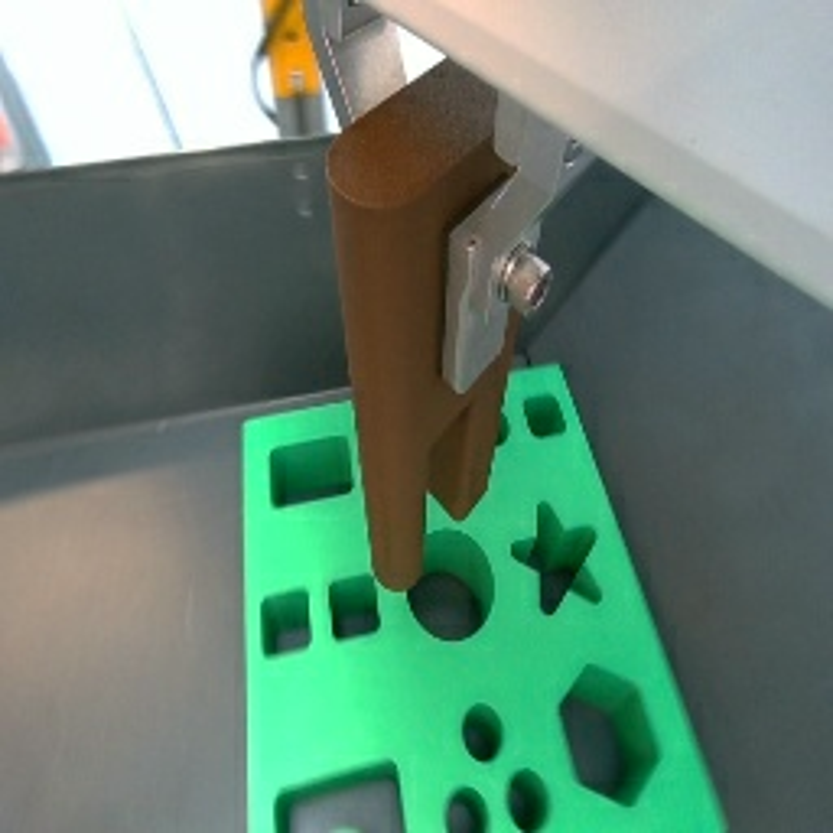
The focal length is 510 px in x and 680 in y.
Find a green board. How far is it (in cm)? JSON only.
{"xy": [356, 730], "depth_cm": 26.3}
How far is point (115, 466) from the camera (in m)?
0.381
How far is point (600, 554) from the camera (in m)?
0.310
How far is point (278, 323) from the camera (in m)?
0.383
